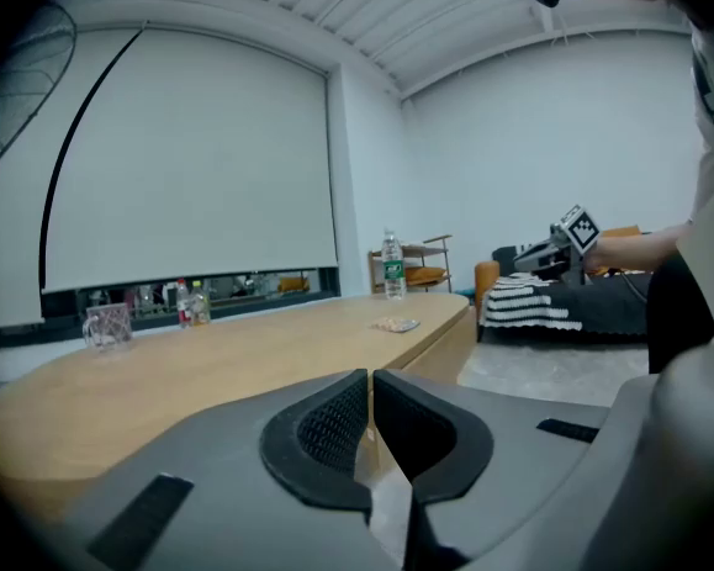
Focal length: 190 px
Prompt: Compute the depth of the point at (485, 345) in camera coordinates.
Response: It's about 102.6 centimetres away.

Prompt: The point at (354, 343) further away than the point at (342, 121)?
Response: Nope.

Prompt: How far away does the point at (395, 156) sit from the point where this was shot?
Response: Approximately 153.0 centimetres.

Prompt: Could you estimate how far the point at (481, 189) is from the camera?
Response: Somewhere near 140.0 centimetres.

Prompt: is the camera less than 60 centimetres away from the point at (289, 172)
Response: Nope.

